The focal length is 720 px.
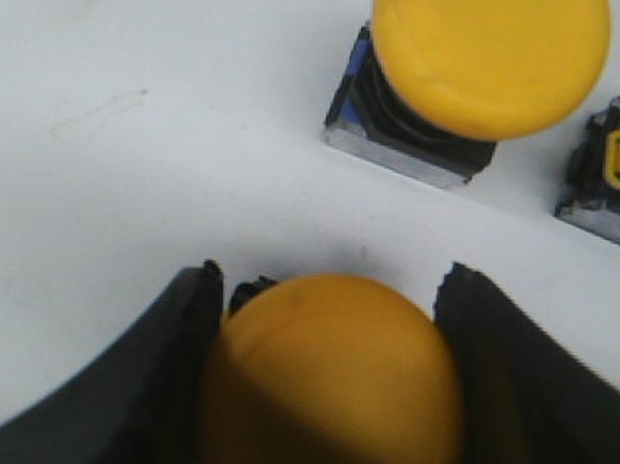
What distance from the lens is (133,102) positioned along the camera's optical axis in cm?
17.9

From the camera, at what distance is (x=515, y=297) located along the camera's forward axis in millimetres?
184

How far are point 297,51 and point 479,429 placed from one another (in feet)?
0.388

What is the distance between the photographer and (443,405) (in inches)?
3.84

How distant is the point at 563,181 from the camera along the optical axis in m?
0.187

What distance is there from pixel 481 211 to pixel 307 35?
0.212 feet

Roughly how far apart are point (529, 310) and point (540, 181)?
0.034 metres

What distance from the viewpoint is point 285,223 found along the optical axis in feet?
0.592

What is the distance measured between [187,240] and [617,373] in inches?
4.45

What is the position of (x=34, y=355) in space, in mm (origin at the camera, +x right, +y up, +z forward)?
(-64, -28, 173)

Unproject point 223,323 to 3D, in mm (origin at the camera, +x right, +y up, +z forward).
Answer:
(-12, -13, 105)

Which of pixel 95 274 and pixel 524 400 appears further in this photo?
pixel 95 274

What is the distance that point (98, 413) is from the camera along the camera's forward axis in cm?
7.3

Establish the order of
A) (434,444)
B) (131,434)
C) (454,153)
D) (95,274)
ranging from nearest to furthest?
(131,434) → (434,444) → (454,153) → (95,274)

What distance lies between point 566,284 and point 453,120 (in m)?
0.093

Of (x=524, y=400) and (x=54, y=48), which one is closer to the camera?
(x=524, y=400)

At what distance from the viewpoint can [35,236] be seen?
175 millimetres

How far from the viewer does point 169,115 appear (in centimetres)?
18.0

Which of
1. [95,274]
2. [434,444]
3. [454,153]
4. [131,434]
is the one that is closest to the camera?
[131,434]

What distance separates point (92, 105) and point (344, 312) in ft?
0.352

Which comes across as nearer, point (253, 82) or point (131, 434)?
point (131, 434)

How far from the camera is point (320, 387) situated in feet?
0.316

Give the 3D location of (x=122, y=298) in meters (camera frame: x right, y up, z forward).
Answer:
(-0.045, -0.016, 0.176)
